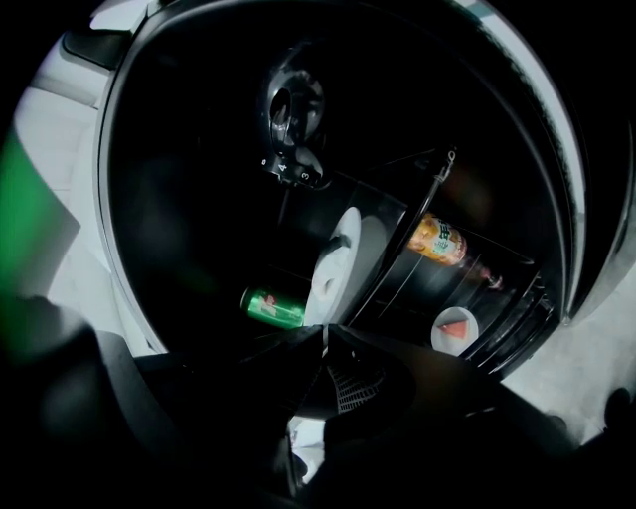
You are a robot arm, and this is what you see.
1. How far back from the lens is point (x=419, y=256) in mm? Don't use digits.
Two hundred ninety-four millimetres.
2. Looking at this photo, would you say point (x=445, y=296) is nearer to the camera than point (x=439, y=260)?
No.
3. the depth at point (x=440, y=261) in mm? Don't use digits.
One hundred ninety-seven millimetres.
4. Depth estimate for point (x=400, y=265), please. [mm] Don't use digits.
Three hundred two millimetres.
5. Depth-wise, which is further back, point (x=445, y=346) or point (x=436, y=177)?
Point (x=445, y=346).
6. What's the 3D distance point (x=436, y=177) to point (x=445, y=296) in mm? Don't use digits.
Four hundred forty-one millimetres.
